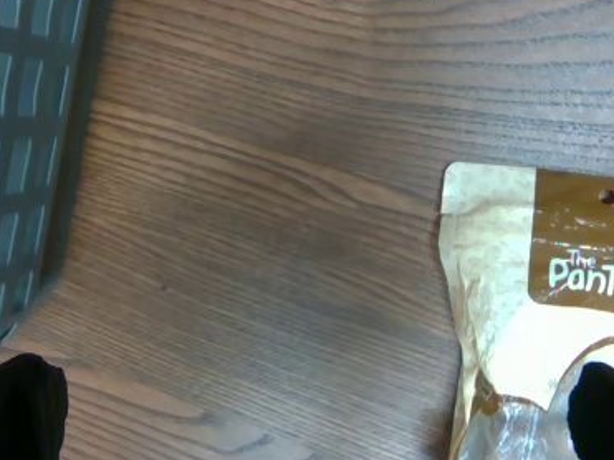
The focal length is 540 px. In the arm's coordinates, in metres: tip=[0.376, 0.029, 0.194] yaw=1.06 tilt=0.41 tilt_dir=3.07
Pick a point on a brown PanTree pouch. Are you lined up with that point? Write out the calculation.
Brown PanTree pouch: pixel (613, 270)
Where the gripper would land: (377, 229)
Error right in the image ≈ 0.111 m
Error up in the image ≈ -0.011 m
Image right, in the arm's axes = (cos(yaw), sin(yaw)) = (cos(1.06), sin(1.06)) = (0.489, 0.872)
Image up, in the arm's axes = (-sin(yaw), cos(yaw)) = (-0.872, 0.489)
Move = error right × image right + error up × image up = 0.111 × (0.489, 0.872) + (-0.011) × (-0.872, 0.489) = (0.064, 0.091) m
New position = tip + move = (0.376, 0.029) + (0.064, 0.091) = (0.440, 0.120) m
Length of the move = √(0.064² + 0.091²) = 0.111 m
Lined up (within 0.02 m)? 0.111 ≥ 0.02, so no
